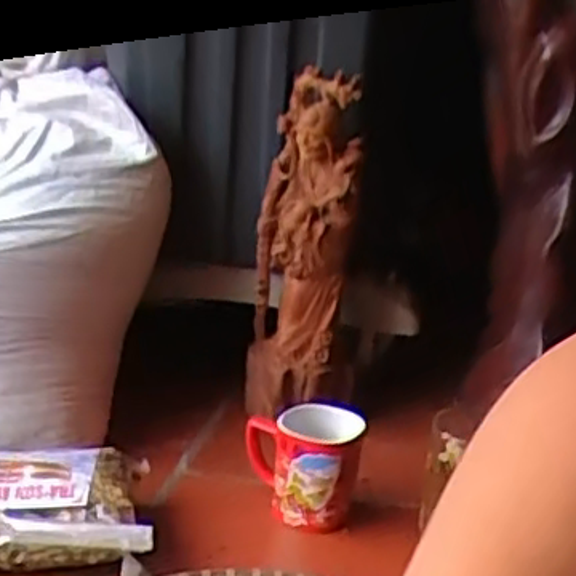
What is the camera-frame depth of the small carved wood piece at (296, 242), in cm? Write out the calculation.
Edge pixels: (314, 65), (294, 405)
Physical span parallel to the image plane ~ 34.7 cm
Apparent span = sqrt((314 - 294)**2 + (405 - 65)**2) = 341 px
Focal length ~ 920 px
Depth = focal length * physical span / apparent span = 920 * 34.7 / 341 = 93.6 cm
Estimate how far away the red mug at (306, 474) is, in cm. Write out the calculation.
Edge pixels: (310, 402), (310, 531)
Physical span parallel to the image plane ~ 11.5 cm
Apparent span = 531 - 402 = 129 px
Depth = focal length * physical span / apparent span = 920 * 11.5 / 129 = 82.0 cm
